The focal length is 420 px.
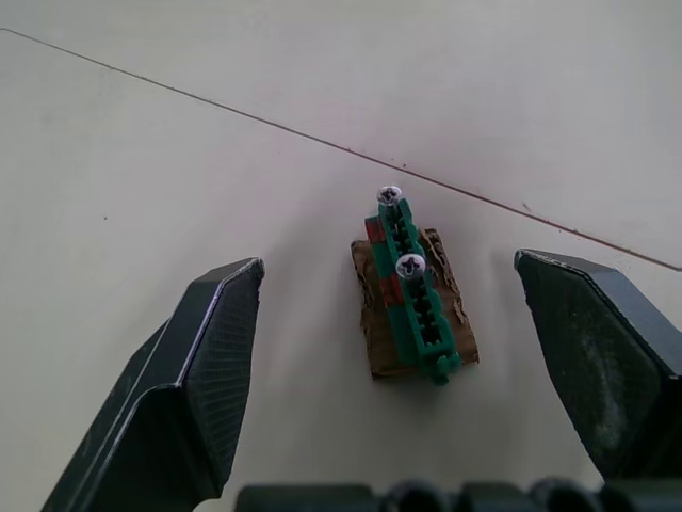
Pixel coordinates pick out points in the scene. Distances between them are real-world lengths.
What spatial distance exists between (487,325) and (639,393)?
0.052 metres

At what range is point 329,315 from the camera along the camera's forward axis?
0.119m

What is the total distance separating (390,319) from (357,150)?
0.243 ft

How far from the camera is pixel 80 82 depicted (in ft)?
0.635

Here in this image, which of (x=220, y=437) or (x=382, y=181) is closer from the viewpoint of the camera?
(x=220, y=437)

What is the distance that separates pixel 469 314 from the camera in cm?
11.4

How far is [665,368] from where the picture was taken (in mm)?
57

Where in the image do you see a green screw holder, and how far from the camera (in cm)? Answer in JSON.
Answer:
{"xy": [411, 289], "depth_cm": 9.7}

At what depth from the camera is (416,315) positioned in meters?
0.094

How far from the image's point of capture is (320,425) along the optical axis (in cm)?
10.3

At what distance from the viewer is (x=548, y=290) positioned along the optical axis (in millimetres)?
88

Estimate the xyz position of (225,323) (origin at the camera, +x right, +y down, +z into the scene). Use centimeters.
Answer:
(-2.1, 1.3, 7.5)

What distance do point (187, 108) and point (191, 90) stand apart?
0.034 ft

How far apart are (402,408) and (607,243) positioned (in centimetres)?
7.9

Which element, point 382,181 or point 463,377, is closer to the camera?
point 463,377

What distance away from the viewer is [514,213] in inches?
5.13

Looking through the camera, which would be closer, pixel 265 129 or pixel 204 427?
pixel 204 427

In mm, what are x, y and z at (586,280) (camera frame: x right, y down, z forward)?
(44, 5, 74)
